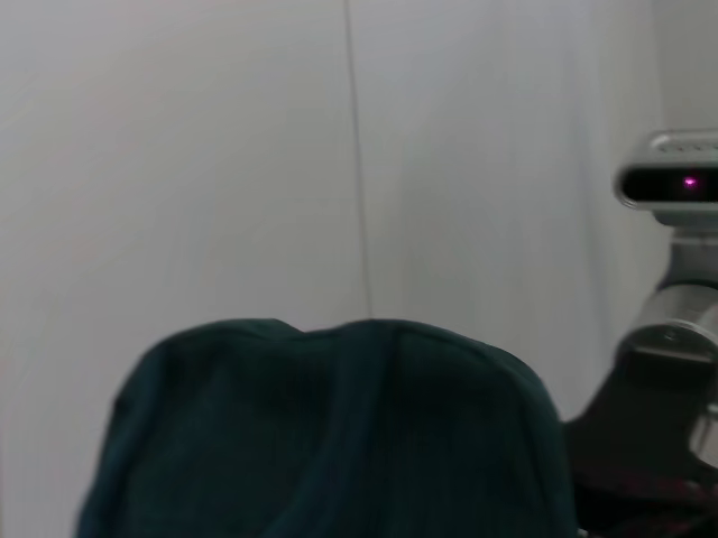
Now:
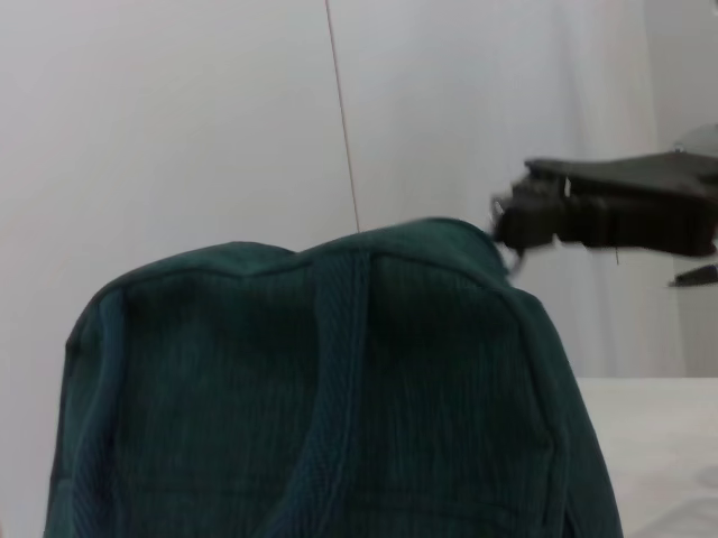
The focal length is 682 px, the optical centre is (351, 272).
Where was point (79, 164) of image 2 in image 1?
[121, 242]
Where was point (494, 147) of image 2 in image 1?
[509, 239]
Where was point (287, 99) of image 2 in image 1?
[314, 189]
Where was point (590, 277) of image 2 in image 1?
[604, 369]
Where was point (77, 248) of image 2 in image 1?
[112, 318]
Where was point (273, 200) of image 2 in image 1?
[294, 280]
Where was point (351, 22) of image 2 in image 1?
[377, 122]
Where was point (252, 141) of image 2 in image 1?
[279, 226]
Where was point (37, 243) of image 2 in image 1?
[77, 312]
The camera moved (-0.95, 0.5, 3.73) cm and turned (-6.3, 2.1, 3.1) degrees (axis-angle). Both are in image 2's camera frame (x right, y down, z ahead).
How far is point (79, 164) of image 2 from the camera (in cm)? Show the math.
In image 1: (121, 242)
Lens distortion: small
With the camera's turn undone = (121, 242) rotated by (6.3, -2.1, -3.1) degrees = (87, 179)
Disparity in y = 179 − 164 = 15 px
Pixels from centre = 179 − 272 = -93 px
Depth = (focal length × move down − pixels from centre × move ahead) ÷ disparity = (682 × 0.5 − (-93) × 3.73) ÷ 15 = (341 − (-346.89)) ÷ 15 = 687.89 ÷ 15 = 45.9 cm
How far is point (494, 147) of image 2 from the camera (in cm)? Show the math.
In image 1: (509, 239)
Lens distortion: small
With the camera's turn undone = (509, 239) rotated by (6.3, -2.1, -3.1) degrees = (481, 156)
Disparity in x = 481 − 494 = -13 px
Pixels from centre = 481 − 351 = 130 px
Depth = (focal length × move right − pixels from centre × move ahead) ÷ disparity = (682 × (-0.95) − 130 × 3.73) ÷ (-13) = (-647.9 − 484.9) ÷ (-13) = -1132.8 ÷ (-13) = 87.1 cm
